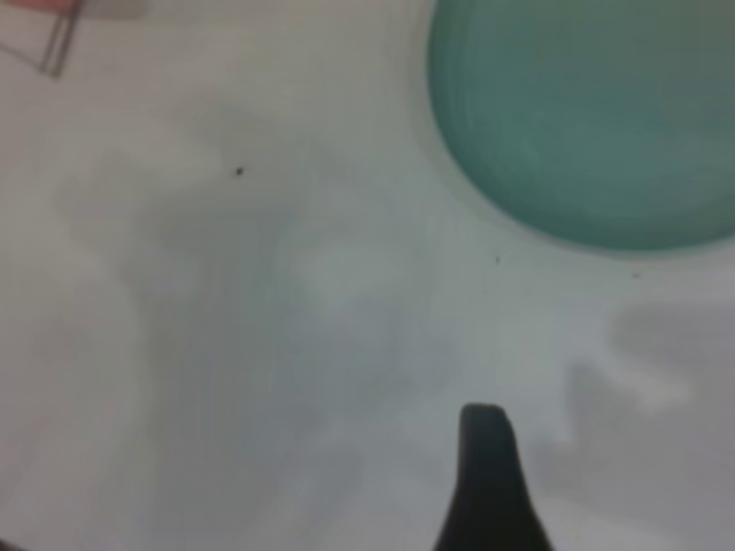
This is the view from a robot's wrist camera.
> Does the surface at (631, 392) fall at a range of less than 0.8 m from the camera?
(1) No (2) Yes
2
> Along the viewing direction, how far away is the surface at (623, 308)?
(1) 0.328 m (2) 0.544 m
1
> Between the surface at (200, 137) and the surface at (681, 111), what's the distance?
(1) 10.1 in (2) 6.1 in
1
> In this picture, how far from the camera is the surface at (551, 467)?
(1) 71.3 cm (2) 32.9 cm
2
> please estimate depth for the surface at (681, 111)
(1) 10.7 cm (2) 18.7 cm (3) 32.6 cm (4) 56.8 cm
3
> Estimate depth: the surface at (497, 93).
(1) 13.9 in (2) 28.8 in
1
